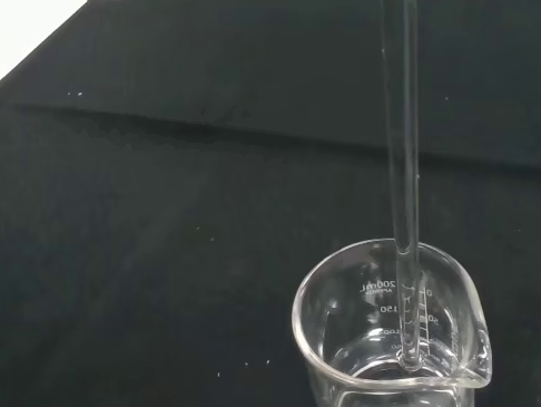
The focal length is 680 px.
Prompt: i need the depth for the surface at (102, 59)
Response: approximately 60.9 centimeters

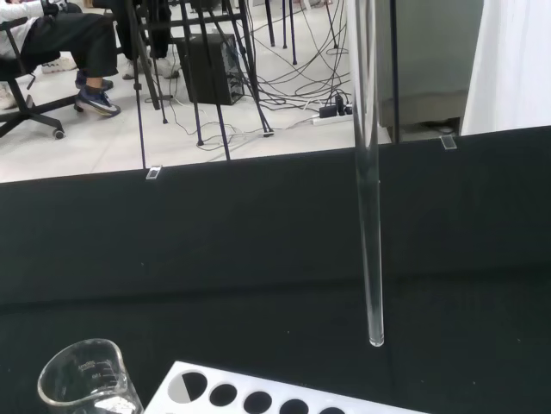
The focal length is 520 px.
Prompt: i need the depth for the pale floor at (241, 120)
Response: approximately 274.2 centimeters

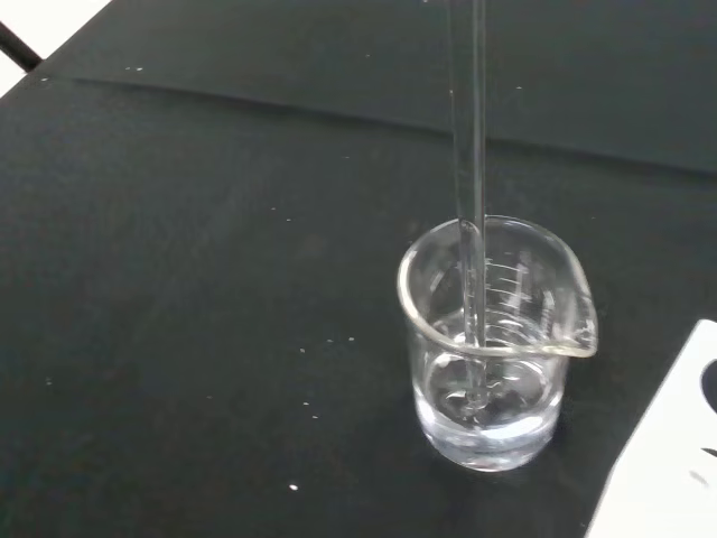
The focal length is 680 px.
Prompt: i need the depth for the surface at (500, 87)
Response: approximately 48.7 centimeters

